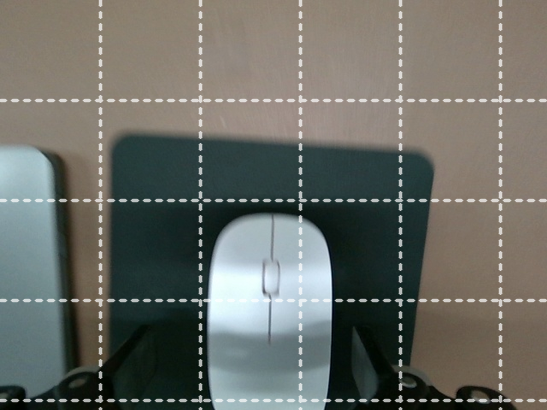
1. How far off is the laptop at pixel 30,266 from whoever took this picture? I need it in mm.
162
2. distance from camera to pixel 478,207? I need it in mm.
165
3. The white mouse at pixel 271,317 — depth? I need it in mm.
152
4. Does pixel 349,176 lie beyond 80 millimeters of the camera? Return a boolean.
true
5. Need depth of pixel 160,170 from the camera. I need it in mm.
165
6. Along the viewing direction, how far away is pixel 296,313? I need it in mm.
152
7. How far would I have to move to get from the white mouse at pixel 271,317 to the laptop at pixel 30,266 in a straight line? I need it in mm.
122
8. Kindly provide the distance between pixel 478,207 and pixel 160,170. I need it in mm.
160
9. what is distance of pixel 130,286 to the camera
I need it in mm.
171
